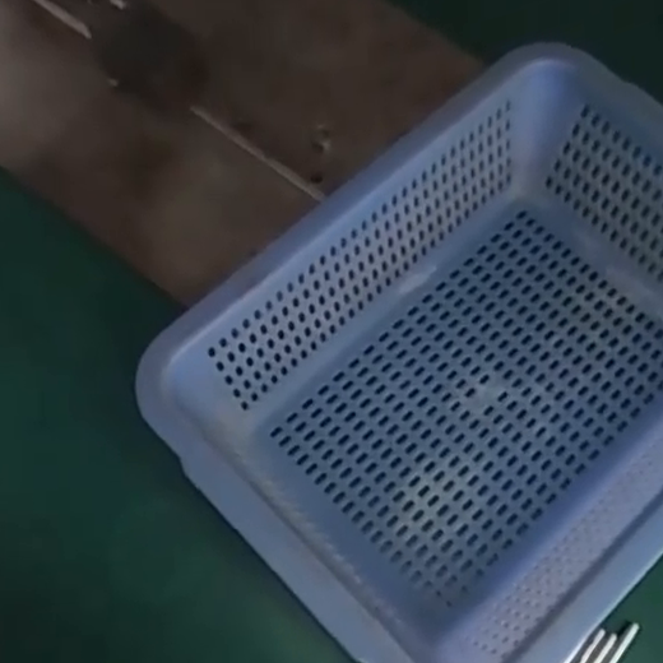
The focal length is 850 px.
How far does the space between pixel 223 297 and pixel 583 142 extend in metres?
0.23

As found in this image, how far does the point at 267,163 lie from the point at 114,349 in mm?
141

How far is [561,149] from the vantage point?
0.49 metres

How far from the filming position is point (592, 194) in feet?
1.63

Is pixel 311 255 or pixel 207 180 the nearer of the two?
pixel 311 255

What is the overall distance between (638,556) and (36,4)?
1.555 ft

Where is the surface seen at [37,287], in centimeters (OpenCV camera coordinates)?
(-17.4, -2.6, 52.0)

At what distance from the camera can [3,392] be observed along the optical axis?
0.49 metres

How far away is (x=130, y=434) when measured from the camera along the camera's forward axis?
1.537ft

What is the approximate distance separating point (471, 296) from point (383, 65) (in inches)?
6.75

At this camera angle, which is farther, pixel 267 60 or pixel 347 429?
pixel 267 60

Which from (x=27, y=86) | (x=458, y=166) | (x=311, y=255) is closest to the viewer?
(x=311, y=255)

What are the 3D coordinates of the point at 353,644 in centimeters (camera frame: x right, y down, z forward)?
(0.9, 13.1, 34.9)

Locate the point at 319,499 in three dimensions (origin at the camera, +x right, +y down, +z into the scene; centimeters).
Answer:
(-0.6, 9.2, 46.1)

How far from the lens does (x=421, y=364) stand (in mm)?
494

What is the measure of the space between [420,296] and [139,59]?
225 mm

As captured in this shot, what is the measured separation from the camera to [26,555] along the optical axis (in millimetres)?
451

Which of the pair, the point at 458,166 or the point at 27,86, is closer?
the point at 458,166

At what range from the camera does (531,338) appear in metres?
0.50

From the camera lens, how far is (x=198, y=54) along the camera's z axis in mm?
534

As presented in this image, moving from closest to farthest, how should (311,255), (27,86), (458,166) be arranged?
(311,255)
(458,166)
(27,86)

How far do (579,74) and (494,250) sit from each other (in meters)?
0.11

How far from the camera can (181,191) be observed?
1.697 ft
